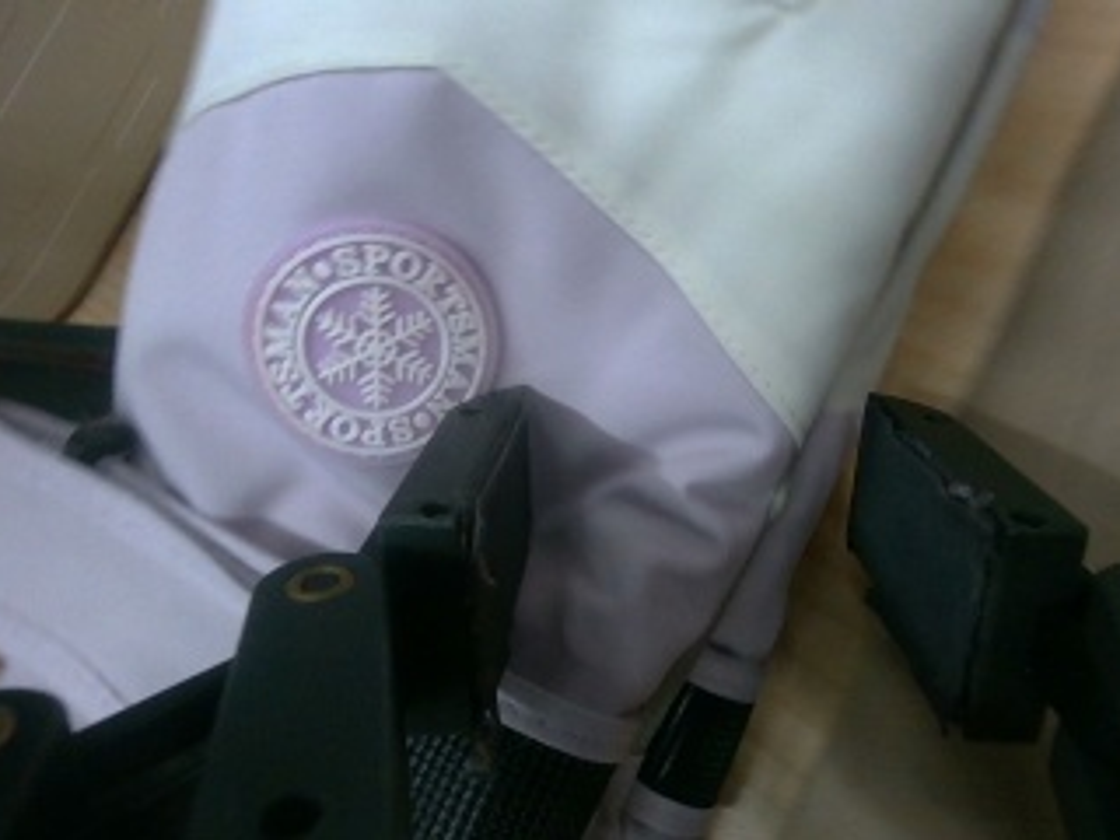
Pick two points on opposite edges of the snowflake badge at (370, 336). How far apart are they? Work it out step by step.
Physical size ≈ 3.3 cm
Opposite edges: (284, 414), (461, 255)
Apparent size = √((461 − 284)² + (414 − 255)²) = 238 px
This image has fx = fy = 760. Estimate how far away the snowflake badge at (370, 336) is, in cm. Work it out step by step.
Distance from the camera = focal length × physical size ÷ apparent size = 760 × 3.3 ÷ 238 = 10.5 cm
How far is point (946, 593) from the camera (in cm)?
7.7
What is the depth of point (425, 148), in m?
0.10
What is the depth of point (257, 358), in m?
0.10
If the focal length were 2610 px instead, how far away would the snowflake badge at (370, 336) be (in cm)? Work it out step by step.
Distance from the camera = focal length × physical size ÷ apparent size = 2610 × 3.3 ÷ 238 = 36.2 cm
